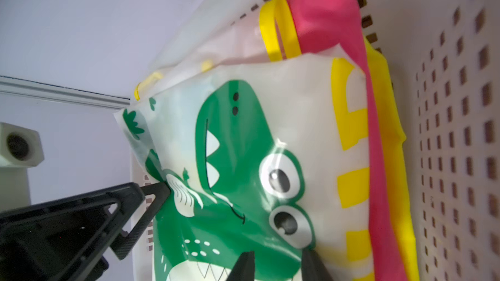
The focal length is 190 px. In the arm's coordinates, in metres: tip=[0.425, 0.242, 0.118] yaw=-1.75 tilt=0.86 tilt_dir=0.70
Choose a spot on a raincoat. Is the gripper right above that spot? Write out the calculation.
Raincoat: pixel (311, 105)
Spot straight below the gripper: (284, 259)
Error right in the image ≈ 0.022 m
Error up in the image ≈ 0.071 m
Image right, in the arm's axes = (cos(yaw), sin(yaw)) = (cos(-1.75), sin(-1.75)) = (-0.178, -0.984)
Image up, in the arm's axes = (-sin(yaw), cos(yaw)) = (0.984, -0.178)
Move = error right × image right + error up × image up = 0.022 × (-0.178, -0.984) + 0.071 × (0.984, -0.178) = (0.066, -0.034) m
New position = tip + move = (0.425, 0.242) + (0.066, -0.034) = (0.491, 0.208) m
Length of the move = √(0.066² + (-0.034)²) = 0.074 m
Lined up (within 0.02 m)? 0.074 ≥ 0.02, so no
